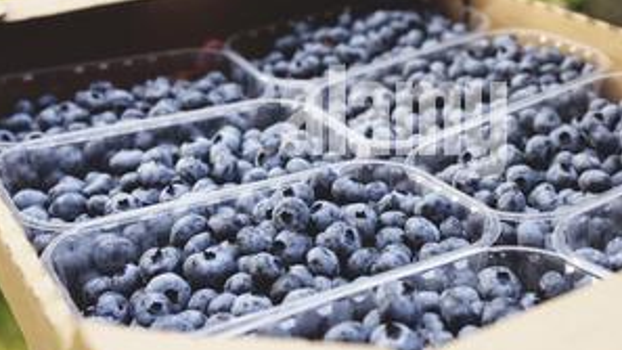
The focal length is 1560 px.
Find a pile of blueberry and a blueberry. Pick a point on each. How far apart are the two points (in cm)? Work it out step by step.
Pile of blueberry: at (260, 246), depth ≈ 58.0 cm
Blueberry: at (210, 267), depth ≈ 56.6 cm
Difference across the image ≈ 1.8 cm
Depth difference = 58.0 − 56.6 = 1.4 cm
Straight-line distance = √(difference across the image² + depth difference²) = √(1.8² + 1.4²) = 2.3 cm
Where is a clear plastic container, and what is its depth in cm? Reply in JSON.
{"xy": [252, 195], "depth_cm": 61.6}
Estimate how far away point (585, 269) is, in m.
0.55
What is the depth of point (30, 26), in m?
0.77
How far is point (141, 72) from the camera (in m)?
0.79
